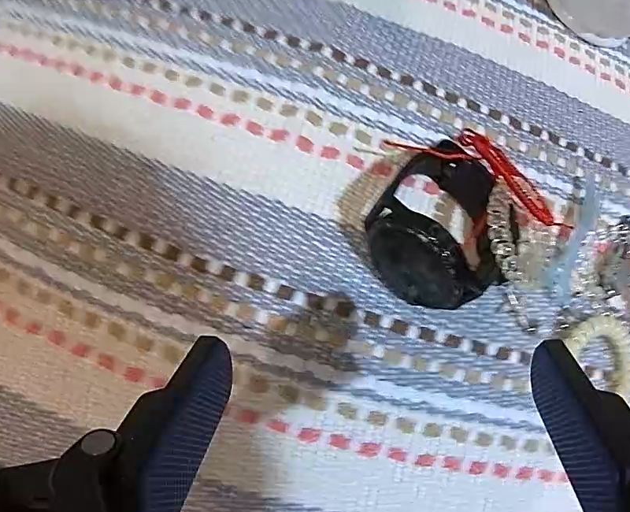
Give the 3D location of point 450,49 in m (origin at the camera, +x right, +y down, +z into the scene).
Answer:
(0.074, -0.116, 0.247)

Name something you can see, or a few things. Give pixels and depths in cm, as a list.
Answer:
- watch (428,235): 17.7 cm

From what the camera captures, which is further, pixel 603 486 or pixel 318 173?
pixel 318 173

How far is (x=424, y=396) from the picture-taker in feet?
0.654

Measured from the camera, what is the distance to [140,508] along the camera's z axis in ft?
0.228

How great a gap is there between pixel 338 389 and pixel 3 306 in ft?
0.506

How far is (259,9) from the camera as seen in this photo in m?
0.239

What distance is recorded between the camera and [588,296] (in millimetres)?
219

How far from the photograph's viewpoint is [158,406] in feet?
0.296

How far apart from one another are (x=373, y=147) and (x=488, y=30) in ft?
0.380

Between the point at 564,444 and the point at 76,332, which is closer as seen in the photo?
the point at 564,444

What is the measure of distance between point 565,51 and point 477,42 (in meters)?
0.066

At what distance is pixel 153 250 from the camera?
20.1 cm

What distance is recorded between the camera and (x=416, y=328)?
206 mm

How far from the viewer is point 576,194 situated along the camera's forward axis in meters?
0.234

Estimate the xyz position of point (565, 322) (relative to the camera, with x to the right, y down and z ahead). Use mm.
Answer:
(122, 35, 214)

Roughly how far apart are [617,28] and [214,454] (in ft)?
1.078

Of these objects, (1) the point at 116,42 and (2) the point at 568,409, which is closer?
(2) the point at 568,409
